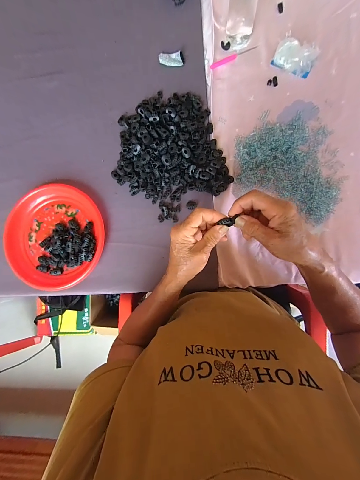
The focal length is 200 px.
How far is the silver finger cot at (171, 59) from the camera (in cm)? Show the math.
Opposite edges: (158, 61), (183, 58)
Physical size ≈ 5.8 cm
Apparent size = √((183 − 158)² + (61 − 58)²) = 25 px
Distance from the camera = focal length × physical size ÷ apparent size = 200 × 5.8 ÷ 25 = 46.4 cm
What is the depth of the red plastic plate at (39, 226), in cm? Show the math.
Opposite edges: (54, 183), (54, 291)
Physical size ≈ 23.6 cm
Apparent size = 291 − 183 = 108 px
Distance from the camera = focal length × physical size ÷ apparent size = 200 × 23.6 ÷ 108 = 43.7 cm
